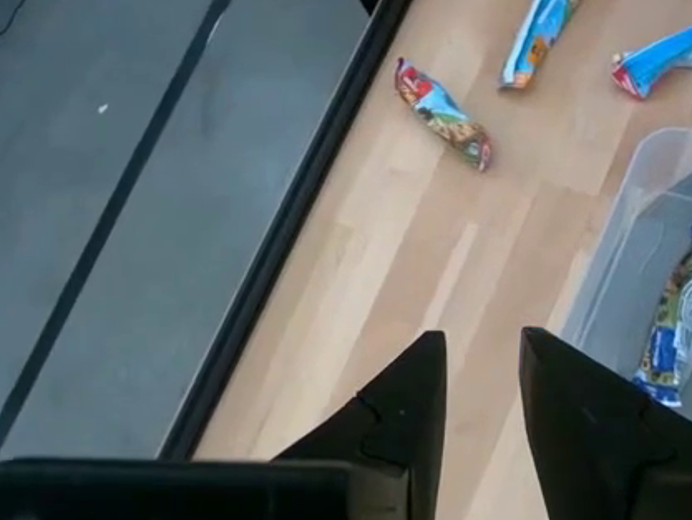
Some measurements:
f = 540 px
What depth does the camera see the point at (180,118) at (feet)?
~6.3 feet
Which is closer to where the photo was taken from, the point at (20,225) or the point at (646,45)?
The point at (646,45)
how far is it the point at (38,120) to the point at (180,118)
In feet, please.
~2.3 feet
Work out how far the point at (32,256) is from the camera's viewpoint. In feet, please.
~6.7 feet
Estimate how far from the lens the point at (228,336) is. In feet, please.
~1.7 feet
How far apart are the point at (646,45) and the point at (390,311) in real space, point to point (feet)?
~1.0 feet
